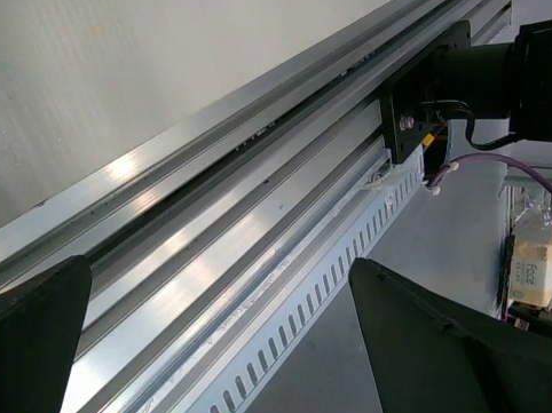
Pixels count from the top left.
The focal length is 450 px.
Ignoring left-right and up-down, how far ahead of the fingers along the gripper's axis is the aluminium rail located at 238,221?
2.8 inches.
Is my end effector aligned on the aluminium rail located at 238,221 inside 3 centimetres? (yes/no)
No.
